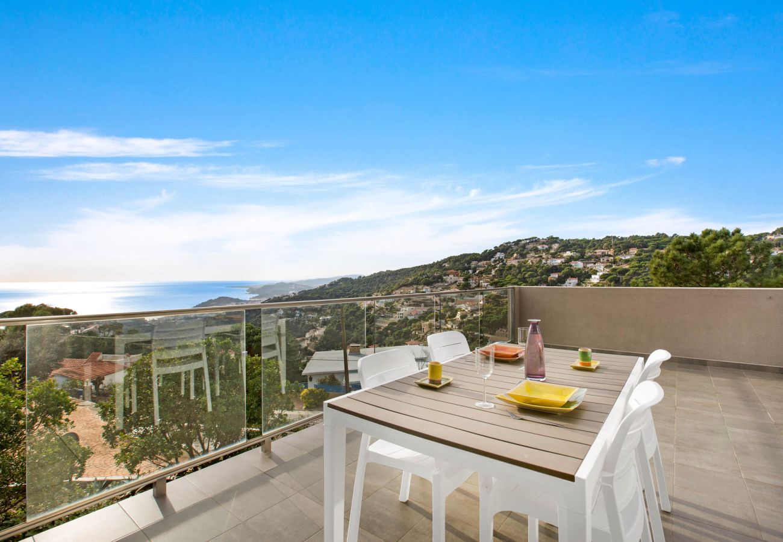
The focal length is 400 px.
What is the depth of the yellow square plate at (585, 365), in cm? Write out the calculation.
Edge pixels: (570, 365), (599, 365)
True size ≈ 14.5 cm
Size in the image = 599 − 570 = 29 px
Distance = focal length × true size / size in the image = 400 × 14.5 / 29 = 200.0 cm
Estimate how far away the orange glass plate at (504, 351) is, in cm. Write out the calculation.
Edge pixels: (479, 348), (524, 350)
True size ≈ 25.1 cm
Size in the image = √((524 − 479)² + (350 − 348)²) = 45 px
Distance = focal length × true size / size in the image = 400 × 25.1 / 45 = 223.1 cm
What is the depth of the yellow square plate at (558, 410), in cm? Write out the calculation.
Edge pixels: (496, 397), (585, 391)
True size ≈ 30.2 cm
Size in the image = √((585 − 496)² + (397 − 391)²) = 89 px
Distance = focal length × true size / size in the image = 400 × 30.2 / 89 = 135.7 cm
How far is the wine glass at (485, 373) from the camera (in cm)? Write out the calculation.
Edge pixels: (484, 346), (484, 408)
True size ≈ 22.8 cm
Size in the image = 408 − 346 = 62 px
Distance = focal length × true size / size in the image = 400 × 22.8 / 62 = 147.1 cm
